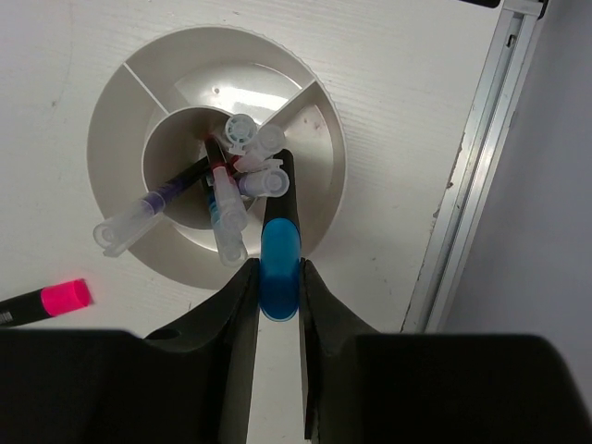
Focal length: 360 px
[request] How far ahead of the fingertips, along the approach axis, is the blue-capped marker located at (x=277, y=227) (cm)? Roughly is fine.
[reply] I'd say 1 centimetre.
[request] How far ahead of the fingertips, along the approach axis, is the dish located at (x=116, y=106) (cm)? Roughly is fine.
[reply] I'd say 10 centimetres.
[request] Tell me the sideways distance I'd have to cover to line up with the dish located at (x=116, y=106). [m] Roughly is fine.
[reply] It's 0.10 metres left.
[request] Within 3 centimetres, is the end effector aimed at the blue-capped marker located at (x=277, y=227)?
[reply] Yes.
